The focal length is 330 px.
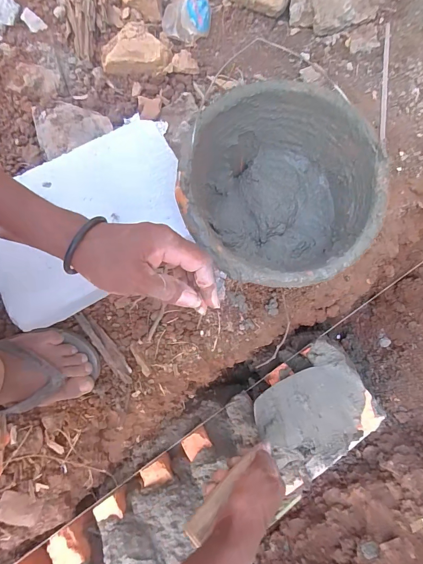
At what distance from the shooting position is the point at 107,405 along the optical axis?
1.622ft

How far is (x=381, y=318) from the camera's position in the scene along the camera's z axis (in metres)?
0.736

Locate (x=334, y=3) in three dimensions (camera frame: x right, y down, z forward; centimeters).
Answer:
(20.5, -46.2, 54.5)

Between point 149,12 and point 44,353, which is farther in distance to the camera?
point 149,12

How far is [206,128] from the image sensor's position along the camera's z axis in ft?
1.363

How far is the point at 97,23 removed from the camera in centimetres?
59.3

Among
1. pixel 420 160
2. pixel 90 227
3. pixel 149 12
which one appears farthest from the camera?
pixel 149 12

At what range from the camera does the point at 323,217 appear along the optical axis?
0.462 meters

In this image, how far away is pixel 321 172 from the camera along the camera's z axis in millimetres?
471

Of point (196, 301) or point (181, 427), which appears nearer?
point (196, 301)

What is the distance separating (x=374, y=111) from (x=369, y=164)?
0.829ft

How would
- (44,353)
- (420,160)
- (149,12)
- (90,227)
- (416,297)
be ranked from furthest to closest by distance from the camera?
(416,297) → (149,12) → (420,160) → (44,353) → (90,227)

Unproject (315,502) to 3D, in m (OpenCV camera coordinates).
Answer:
(0.194, 0.414, 0.611)

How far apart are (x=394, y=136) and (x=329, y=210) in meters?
0.222

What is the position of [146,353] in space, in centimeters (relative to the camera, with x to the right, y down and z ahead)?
(-10.3, 11.4, 51.8)

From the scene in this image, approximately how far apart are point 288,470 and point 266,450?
0.103 meters

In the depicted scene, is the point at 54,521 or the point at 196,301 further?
the point at 54,521

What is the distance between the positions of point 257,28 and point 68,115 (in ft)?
1.290

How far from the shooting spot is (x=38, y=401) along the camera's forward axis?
1.532ft

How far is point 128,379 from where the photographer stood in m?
0.503

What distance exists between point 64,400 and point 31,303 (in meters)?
0.163

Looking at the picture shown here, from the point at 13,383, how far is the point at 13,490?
6.38 inches

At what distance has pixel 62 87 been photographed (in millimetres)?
571
